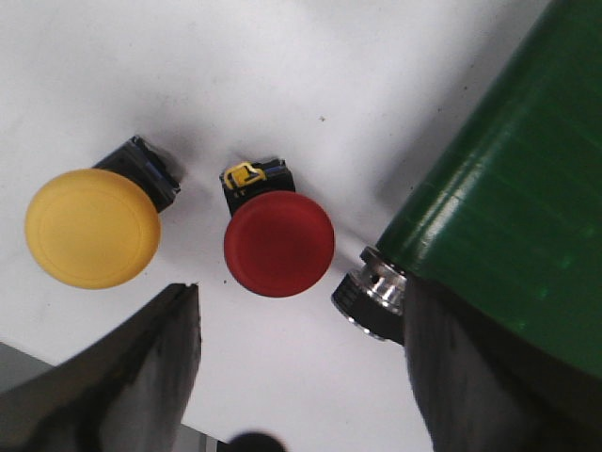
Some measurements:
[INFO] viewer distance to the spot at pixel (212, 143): 0.217m
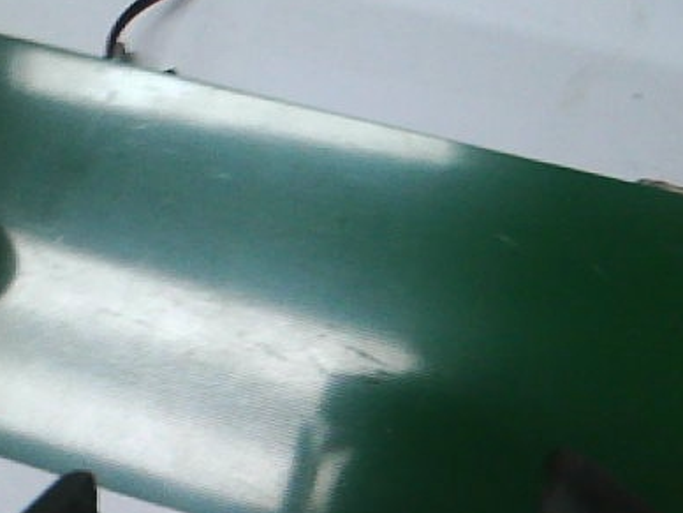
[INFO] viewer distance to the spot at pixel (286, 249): 0.297m
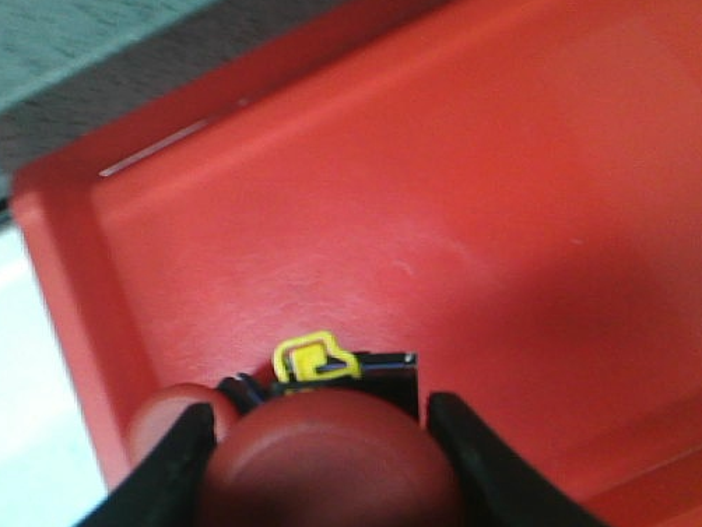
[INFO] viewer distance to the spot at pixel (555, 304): 0.283m
